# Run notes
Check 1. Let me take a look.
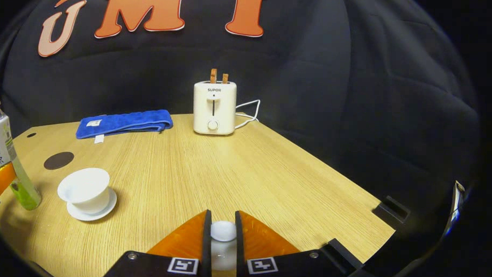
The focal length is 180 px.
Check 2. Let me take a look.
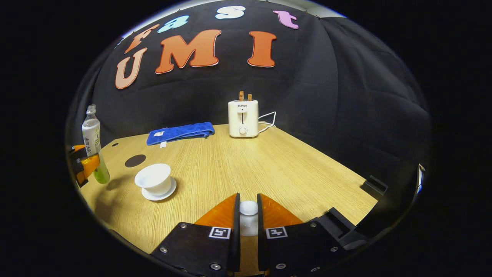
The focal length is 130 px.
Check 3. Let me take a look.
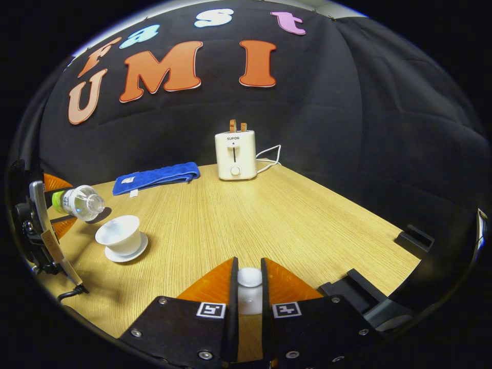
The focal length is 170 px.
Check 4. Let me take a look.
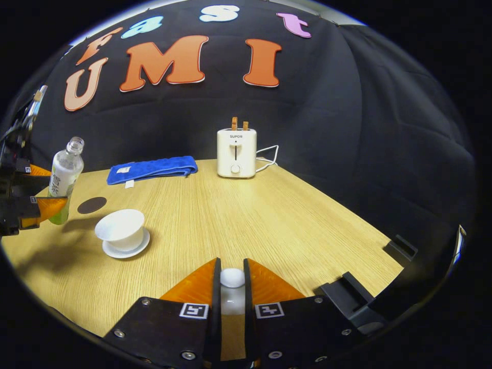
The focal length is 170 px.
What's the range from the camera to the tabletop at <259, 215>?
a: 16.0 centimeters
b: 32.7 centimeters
b
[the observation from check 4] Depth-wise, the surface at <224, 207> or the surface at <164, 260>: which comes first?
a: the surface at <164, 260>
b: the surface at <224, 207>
a
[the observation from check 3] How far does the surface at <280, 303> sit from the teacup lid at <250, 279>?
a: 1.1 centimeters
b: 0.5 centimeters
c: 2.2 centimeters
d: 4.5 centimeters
d
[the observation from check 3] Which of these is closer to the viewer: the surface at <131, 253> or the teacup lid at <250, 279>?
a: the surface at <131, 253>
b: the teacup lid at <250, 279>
b
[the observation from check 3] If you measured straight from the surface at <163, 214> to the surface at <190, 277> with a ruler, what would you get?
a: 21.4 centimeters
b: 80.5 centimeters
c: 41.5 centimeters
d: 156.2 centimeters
a
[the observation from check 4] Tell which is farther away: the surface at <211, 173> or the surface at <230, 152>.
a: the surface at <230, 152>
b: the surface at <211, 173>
b
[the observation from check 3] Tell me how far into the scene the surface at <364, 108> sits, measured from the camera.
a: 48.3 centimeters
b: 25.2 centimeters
a
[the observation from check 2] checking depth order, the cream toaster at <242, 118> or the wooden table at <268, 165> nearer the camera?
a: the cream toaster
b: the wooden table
b
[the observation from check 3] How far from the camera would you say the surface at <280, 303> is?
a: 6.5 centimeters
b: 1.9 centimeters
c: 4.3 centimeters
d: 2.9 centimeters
a
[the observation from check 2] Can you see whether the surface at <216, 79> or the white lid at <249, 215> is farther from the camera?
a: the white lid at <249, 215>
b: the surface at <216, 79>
b
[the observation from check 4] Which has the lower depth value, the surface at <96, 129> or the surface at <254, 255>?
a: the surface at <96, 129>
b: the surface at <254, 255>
b
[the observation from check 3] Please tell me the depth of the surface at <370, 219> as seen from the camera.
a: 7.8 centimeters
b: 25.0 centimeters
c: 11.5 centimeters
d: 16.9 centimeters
b
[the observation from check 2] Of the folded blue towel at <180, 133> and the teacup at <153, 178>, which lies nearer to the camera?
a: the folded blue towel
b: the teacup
b
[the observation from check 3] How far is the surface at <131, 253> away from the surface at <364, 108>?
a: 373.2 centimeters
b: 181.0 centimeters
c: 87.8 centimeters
c
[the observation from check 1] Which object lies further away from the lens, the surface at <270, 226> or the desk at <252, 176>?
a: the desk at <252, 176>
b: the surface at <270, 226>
a
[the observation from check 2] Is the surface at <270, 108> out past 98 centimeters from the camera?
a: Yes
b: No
b
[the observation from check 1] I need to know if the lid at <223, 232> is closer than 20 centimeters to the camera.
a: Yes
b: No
a
